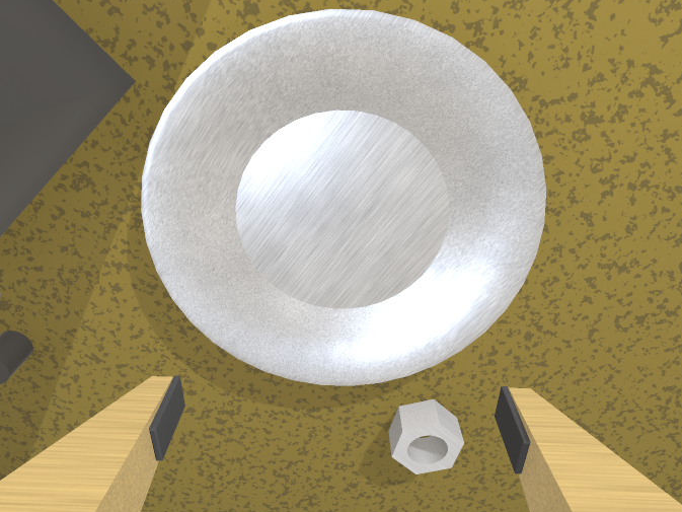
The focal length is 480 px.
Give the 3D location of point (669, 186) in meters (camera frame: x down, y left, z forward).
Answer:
(-0.034, -0.160, 0.236)

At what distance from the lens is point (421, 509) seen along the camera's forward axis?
0.345m

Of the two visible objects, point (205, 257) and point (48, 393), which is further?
point (48, 393)

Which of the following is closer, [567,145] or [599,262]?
[567,145]

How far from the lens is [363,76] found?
20.2 centimetres

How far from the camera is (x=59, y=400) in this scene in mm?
298

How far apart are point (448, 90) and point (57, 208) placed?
198mm

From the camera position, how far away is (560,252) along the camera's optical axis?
0.827ft

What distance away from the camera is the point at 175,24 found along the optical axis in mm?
202

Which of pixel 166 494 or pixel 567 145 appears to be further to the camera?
pixel 166 494

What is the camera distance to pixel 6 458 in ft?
1.055

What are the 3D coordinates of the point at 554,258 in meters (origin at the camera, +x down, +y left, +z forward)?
(0.001, -0.113, 0.253)

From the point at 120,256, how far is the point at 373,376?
0.497ft

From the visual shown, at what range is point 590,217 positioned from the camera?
243 mm

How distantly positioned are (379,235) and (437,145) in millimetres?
53

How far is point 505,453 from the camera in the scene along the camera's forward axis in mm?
319

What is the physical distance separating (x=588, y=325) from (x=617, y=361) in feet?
0.112
